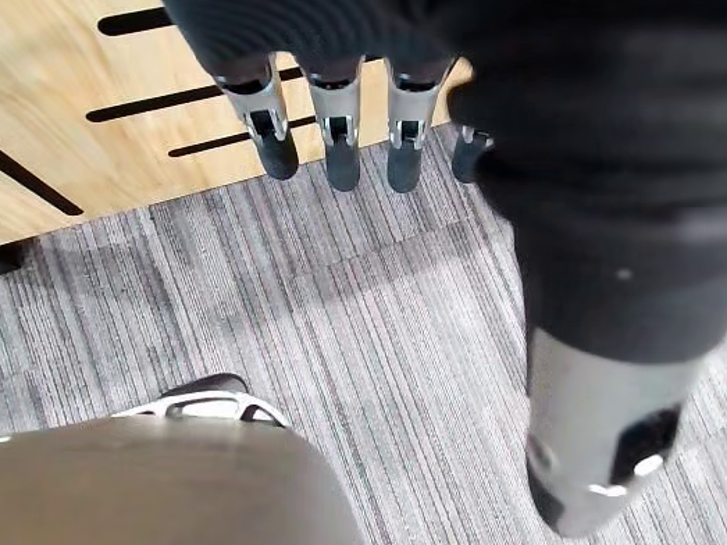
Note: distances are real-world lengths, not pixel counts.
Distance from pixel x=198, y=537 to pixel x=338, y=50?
approximately 0.137 meters
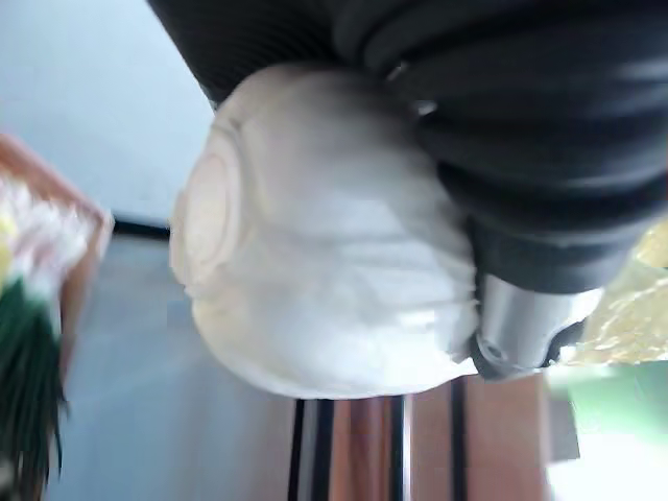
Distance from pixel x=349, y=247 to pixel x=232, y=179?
approximately 0.034 meters
